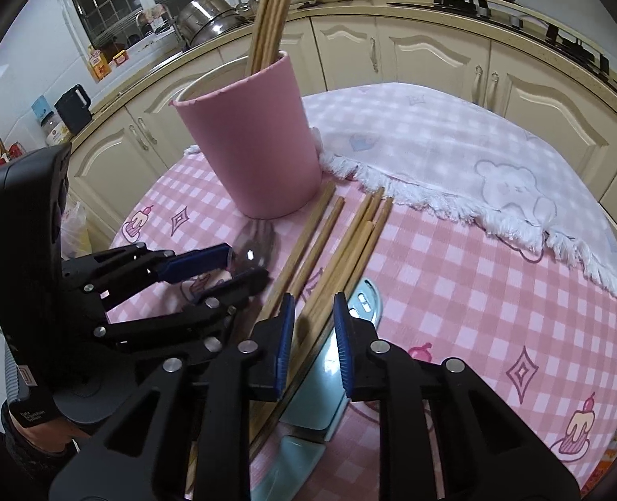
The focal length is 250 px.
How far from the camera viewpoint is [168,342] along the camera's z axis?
9.5 cm

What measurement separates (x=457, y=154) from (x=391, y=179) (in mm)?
75

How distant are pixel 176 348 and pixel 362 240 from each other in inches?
4.97

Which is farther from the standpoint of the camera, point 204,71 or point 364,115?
point 204,71

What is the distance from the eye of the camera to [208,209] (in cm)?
22.0

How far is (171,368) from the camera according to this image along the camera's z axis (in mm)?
66

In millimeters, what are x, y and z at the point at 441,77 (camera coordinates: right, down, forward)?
(383, -493, 506)

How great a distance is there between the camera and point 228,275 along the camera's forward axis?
17.6 cm

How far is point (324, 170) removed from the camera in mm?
198

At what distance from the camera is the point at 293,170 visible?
165 mm

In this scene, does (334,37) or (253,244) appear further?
(334,37)

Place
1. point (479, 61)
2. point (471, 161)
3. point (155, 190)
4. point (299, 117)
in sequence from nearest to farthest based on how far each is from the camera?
1. point (299, 117)
2. point (471, 161)
3. point (155, 190)
4. point (479, 61)

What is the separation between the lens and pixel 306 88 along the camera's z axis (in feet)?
3.36

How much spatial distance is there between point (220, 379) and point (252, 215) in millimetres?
148

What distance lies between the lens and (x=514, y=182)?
0.15 m

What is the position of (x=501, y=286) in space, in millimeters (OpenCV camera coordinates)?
(123, 25, 122)

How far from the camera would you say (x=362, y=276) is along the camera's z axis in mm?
152

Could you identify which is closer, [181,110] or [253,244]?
[181,110]

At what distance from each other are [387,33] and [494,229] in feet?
2.59

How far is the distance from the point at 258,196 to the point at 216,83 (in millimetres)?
99

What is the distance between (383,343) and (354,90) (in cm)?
31.4

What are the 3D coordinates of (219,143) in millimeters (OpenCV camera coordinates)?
(-54, -64, 133)

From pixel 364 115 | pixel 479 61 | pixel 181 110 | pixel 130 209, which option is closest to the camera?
pixel 181 110
